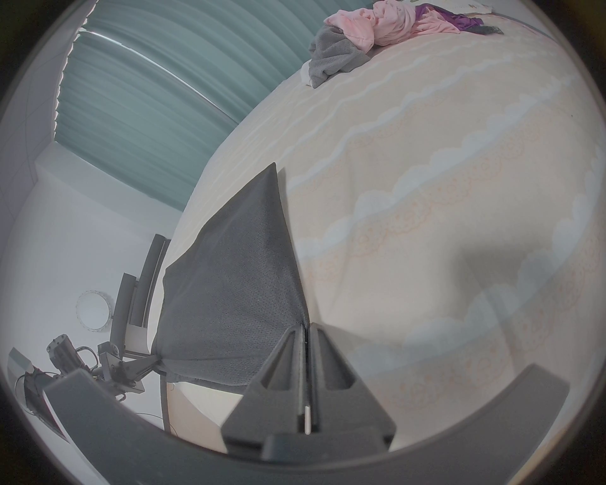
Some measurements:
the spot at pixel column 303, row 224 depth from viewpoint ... 13 cm.
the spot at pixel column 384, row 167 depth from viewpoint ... 10 cm.
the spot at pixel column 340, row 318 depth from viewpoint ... 8 cm.
